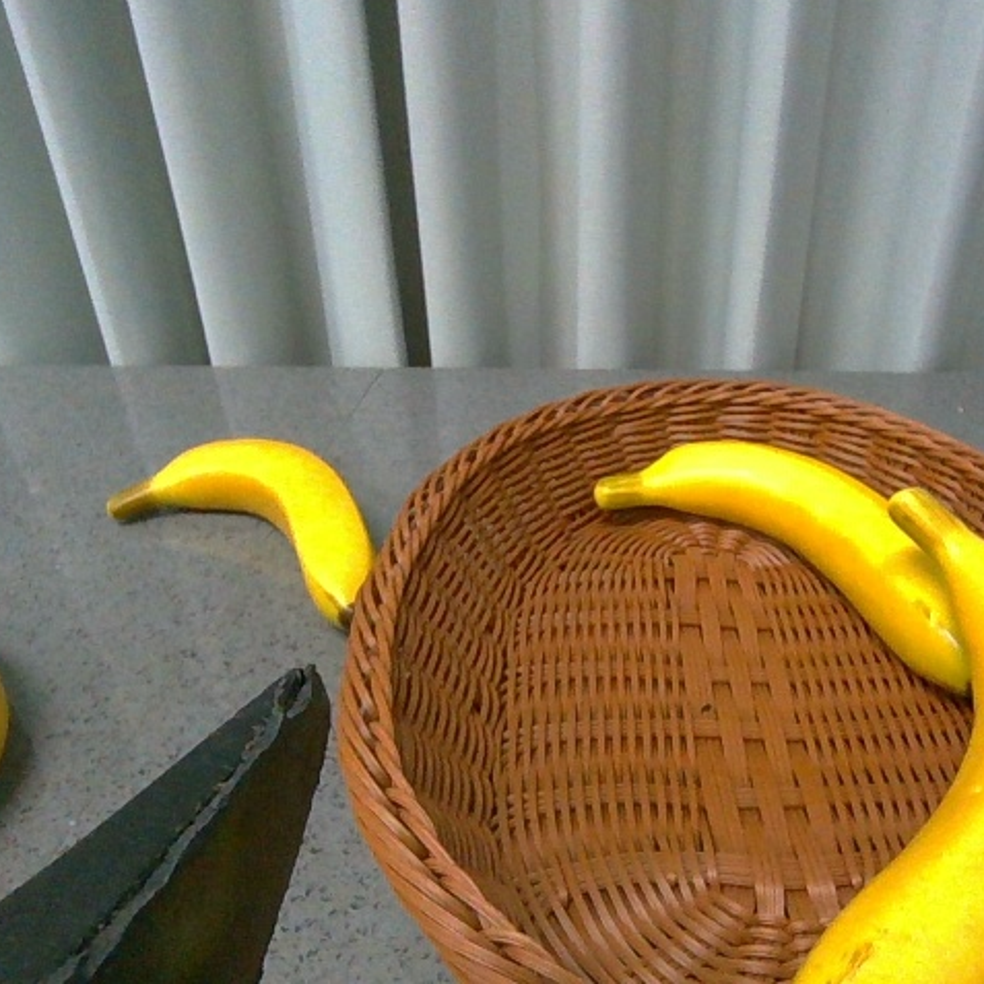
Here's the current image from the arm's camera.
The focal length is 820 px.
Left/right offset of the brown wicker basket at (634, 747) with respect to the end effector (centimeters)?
With respect to the gripper tips, the lateral displacement of the brown wicker basket is 1.4 centimetres right.
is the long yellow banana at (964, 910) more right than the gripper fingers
Yes.
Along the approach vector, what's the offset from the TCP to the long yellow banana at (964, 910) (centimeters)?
Along where the gripper points, the separation between its tips and the long yellow banana at (964, 910) is 3.6 centimetres.
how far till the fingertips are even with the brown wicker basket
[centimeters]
In the gripper's forward direction, the gap from the tips to the brown wicker basket measures 12.5 centimetres.
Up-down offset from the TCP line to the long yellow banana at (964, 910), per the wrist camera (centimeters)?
In the end effector frame, the vertical misalignment between the approach axis and the long yellow banana at (964, 910) is 10.2 centimetres down.
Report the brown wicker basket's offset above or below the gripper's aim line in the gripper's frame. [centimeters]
Seen from the wrist camera, the brown wicker basket sits off the gripper axis vertically, at 14.5 centimetres down.
